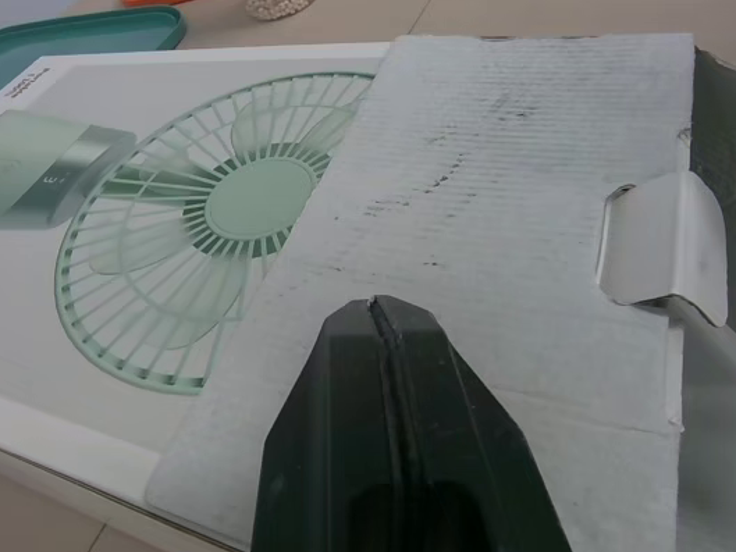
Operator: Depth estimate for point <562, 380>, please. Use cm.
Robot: Approximately 9.4cm
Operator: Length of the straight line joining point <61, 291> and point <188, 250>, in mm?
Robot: Approximately 34mm
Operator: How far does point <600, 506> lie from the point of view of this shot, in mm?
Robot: Approximately 80mm
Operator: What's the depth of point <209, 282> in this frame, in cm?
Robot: Approximately 12.5cm
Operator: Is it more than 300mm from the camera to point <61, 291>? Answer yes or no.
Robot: No
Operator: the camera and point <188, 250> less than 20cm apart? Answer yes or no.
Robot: Yes
